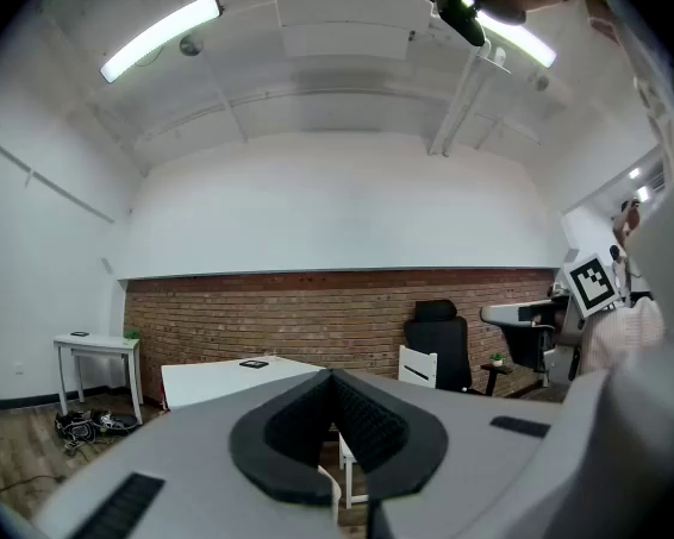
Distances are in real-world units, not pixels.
Operator: Judging from the image, how far is the spot at x=394, y=124 from the spot at x=306, y=306?
Robot: 2.15 meters
Operator: What's the spatial distance between the spot at x=448, y=174 and the spot at x=409, y=359?
Robot: 1.84 meters
Operator: From the camera's point of view, is the spot at x=306, y=306 more than 0.58 meters away?
Robot: yes
Operator: Let me know the depth of the spot at x=409, y=359.
Robot: 0.94 meters
Operator: Taking depth into account, what's the distance between the spot at x=356, y=148 and the spot at x=331, y=348?
Robot: 1.94 meters
Operator: From the camera's point of view, is the spot at x=331, y=348 or the spot at x=356, y=148 farther away?
Robot: the spot at x=356, y=148
Operator: Could you estimate how far the spot at x=399, y=202 is from the camera?
Robot: 1.51 meters
